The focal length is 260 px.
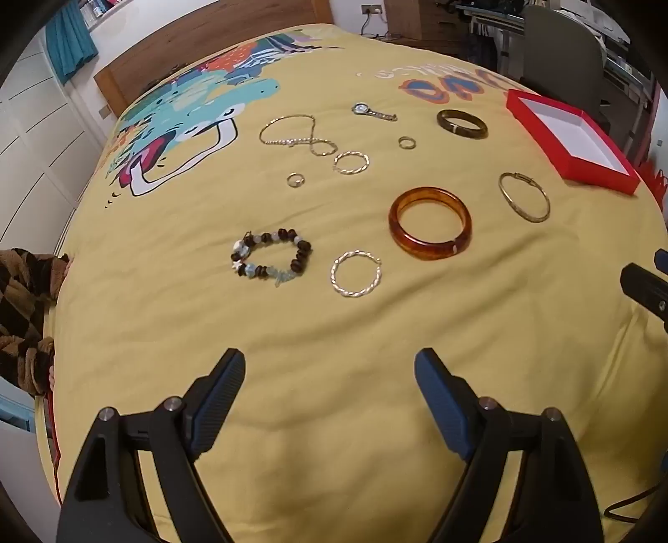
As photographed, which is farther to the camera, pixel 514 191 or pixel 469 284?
pixel 514 191

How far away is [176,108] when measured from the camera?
63.1cm

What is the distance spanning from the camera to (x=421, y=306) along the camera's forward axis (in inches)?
6.94

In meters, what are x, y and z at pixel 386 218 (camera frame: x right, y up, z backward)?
(0.049, 0.056, -0.219)

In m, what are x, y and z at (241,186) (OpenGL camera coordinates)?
(-0.106, 0.114, -0.278)

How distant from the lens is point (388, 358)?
6.53 inches

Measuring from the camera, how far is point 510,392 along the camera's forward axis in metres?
0.13

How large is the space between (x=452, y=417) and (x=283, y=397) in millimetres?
126

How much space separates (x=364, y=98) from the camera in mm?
337

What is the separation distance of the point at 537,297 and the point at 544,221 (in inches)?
3.54

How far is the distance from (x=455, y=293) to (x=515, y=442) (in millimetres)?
130

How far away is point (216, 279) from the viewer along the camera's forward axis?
0.22m

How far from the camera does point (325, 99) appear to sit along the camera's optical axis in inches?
13.96

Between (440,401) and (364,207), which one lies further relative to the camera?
(364,207)

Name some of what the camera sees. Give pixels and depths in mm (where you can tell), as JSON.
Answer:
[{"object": "watch", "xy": [367, 110], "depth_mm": 315}, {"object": "dark bangle", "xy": [462, 124]}, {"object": "yellow bedspread", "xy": [334, 326], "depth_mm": 184}, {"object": "thin gold bangle", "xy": [524, 196]}, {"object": "amber bangle", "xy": [430, 224]}, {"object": "beaded bracelet", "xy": [272, 258]}]

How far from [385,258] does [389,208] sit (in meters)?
0.05

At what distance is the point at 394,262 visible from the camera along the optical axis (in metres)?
0.20

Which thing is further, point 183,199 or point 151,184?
point 151,184
